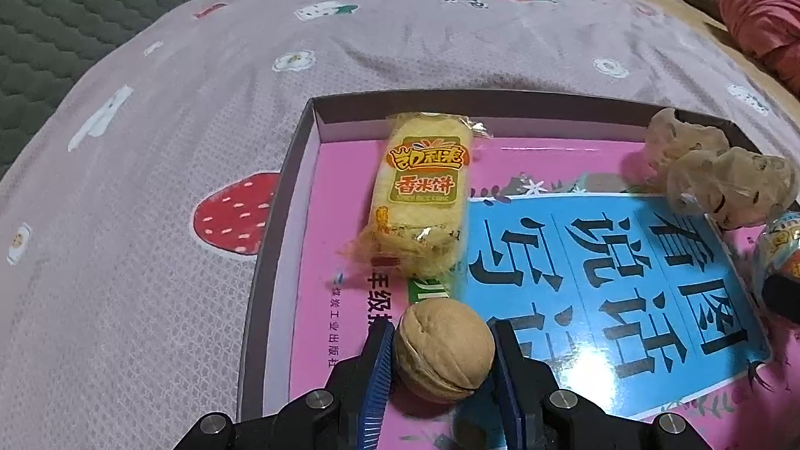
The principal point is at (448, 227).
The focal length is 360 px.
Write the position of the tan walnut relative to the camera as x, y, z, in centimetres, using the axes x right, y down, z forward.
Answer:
(-0.1, 3.4, 10.0)
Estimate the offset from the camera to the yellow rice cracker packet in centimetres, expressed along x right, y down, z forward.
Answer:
(-0.9, -1.5, 14.2)
